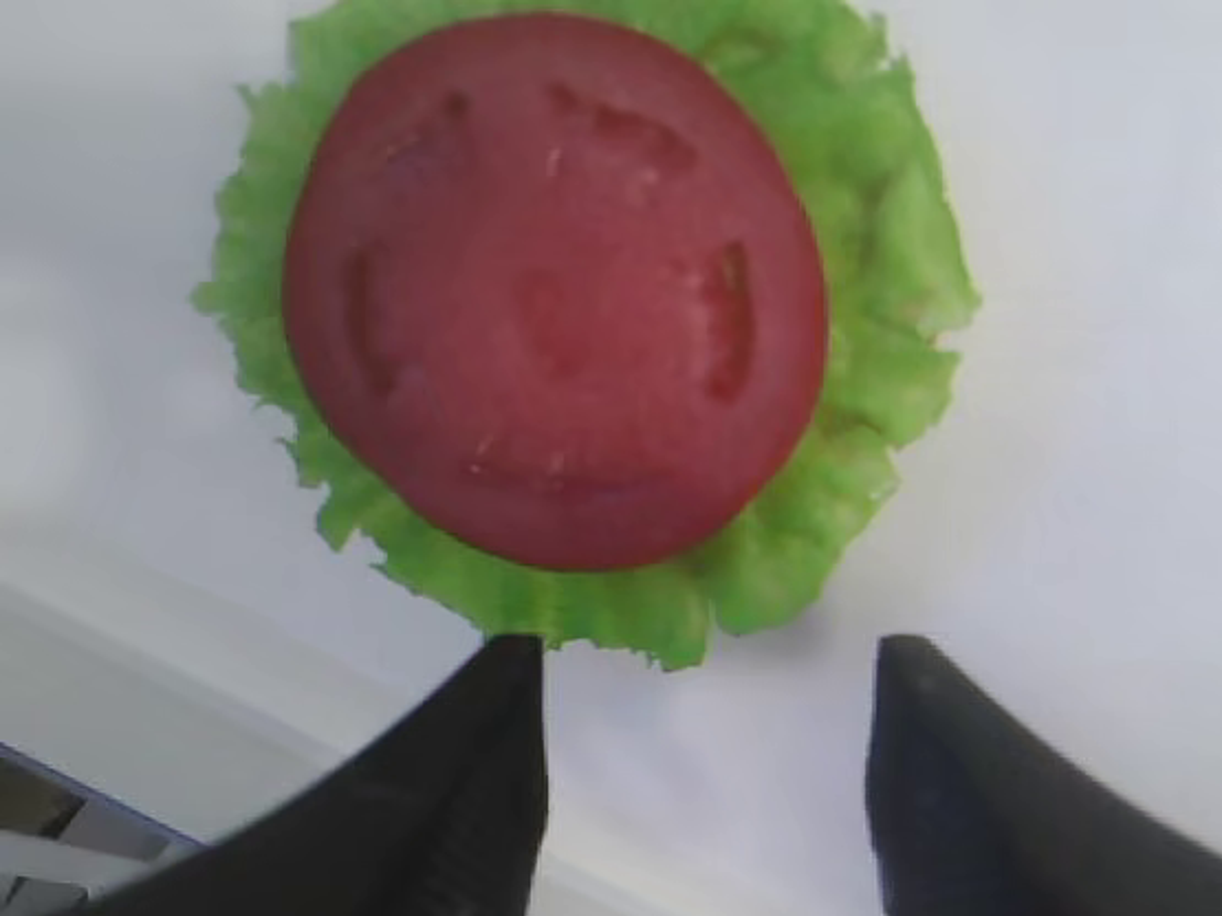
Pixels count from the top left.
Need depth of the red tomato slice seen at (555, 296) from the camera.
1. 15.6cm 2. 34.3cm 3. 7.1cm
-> 1
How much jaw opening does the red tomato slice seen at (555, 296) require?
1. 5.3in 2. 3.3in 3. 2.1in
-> 2
